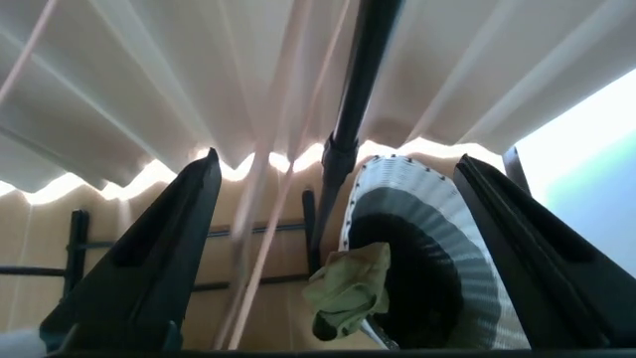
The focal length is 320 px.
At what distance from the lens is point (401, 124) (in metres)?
1.02

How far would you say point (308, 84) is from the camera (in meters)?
0.76

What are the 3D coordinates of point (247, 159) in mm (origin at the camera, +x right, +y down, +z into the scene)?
(-220, -62, 1030)

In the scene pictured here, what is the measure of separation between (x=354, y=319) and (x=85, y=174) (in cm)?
82.9

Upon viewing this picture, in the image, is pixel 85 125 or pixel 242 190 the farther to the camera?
pixel 242 190

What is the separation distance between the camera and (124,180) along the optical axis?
96.7 centimetres

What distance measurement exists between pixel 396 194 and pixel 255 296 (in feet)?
1.64

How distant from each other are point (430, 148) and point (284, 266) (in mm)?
632

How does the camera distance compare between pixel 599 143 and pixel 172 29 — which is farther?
pixel 599 143

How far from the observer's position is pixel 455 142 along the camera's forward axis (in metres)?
1.08

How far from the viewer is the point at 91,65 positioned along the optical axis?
548 millimetres

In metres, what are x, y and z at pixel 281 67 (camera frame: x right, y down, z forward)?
(-0.076, -0.239, 0.692)

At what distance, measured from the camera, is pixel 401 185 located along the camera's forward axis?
29.02 inches

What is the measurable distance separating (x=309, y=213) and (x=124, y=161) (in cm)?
55.6

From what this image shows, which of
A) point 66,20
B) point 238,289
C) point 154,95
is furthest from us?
point 238,289

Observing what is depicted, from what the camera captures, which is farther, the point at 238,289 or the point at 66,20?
the point at 238,289

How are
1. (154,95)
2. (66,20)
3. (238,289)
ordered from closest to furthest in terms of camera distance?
(66,20) → (154,95) → (238,289)

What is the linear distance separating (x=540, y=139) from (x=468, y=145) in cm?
20.3

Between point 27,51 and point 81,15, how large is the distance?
102mm

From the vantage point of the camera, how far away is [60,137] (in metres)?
0.73

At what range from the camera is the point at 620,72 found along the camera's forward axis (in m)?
0.70

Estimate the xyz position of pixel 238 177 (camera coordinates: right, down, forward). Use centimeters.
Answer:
(-24.8, -0.5, 101.4)

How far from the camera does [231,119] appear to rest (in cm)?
85.6
